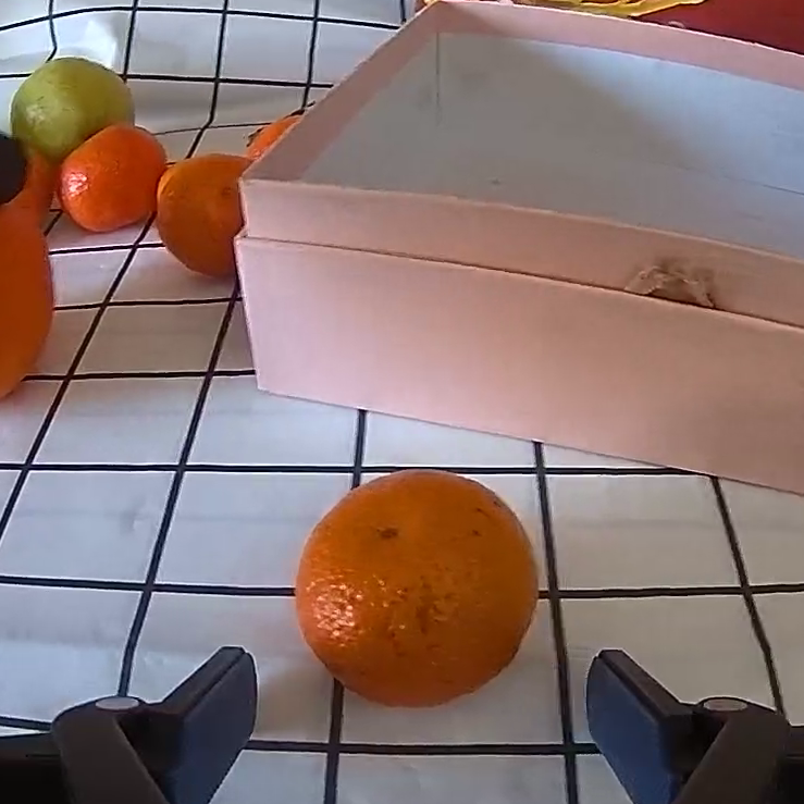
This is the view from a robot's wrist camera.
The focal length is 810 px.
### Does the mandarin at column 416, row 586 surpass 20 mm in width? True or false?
true

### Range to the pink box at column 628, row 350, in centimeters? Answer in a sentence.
In this image, the depth of the pink box at column 628, row 350 is roughly 18.8 cm.

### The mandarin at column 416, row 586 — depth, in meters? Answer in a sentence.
Relative to the camera, the mandarin at column 416, row 586 sits at a depth of 0.139 m.

